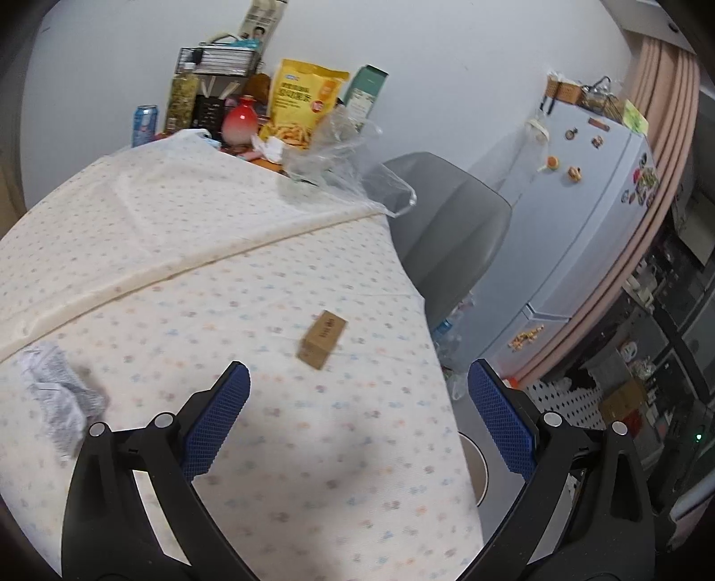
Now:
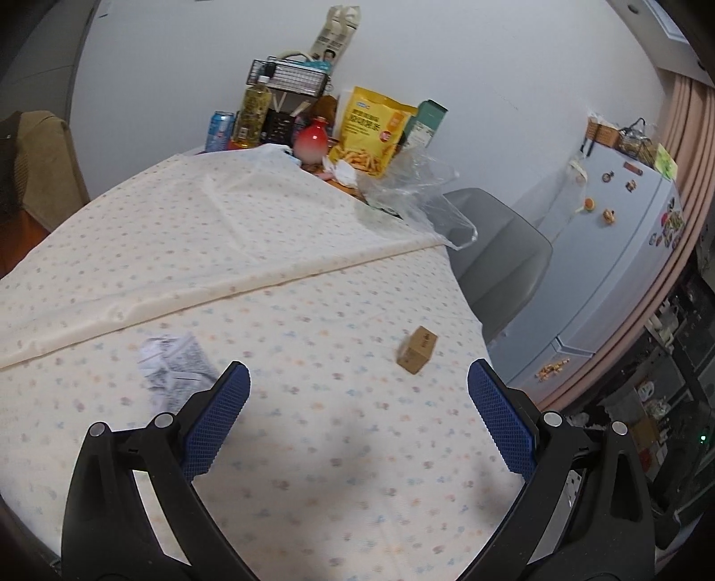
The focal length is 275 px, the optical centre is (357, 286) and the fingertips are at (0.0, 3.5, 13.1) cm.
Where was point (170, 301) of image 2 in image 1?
[63, 311]
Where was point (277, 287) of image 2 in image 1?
[167, 281]
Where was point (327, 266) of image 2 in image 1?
[223, 251]
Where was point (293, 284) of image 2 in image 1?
[186, 276]
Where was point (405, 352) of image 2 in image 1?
[302, 345]
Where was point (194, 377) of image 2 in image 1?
[55, 388]
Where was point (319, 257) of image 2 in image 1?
[214, 242]
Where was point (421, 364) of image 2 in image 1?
[323, 357]
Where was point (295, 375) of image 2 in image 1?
[173, 379]
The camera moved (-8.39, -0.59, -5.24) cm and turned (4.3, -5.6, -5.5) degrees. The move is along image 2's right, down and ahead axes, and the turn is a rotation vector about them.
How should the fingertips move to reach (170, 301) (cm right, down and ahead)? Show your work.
Same point in image 1: (63, 311)
Lens distortion: too large to triangulate
Depth ≈ 22.1 cm
Right of the camera ≈ -18.1 cm
Down from the camera ≈ 1.5 cm
Offset = (right, down, depth) - fingertips = (-18.1, 1.5, 22.1) - (0.0, 3.5, 13.1) = (-18.1, -2.0, 9.0) cm
Between the fingers? no
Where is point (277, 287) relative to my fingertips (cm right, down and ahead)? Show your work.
Same point in image 1: (167, 281)
Lens distortion: too large to triangulate
Depth ≈ 31.7 cm
Right of the camera ≈ -9.5 cm
Down from the camera ≈ 0.1 cm
Offset = (right, down, depth) - fingertips = (-9.5, 0.1, 31.7) - (0.0, 3.5, 13.1) = (-9.5, -3.4, 18.6) cm
Between the fingers? no
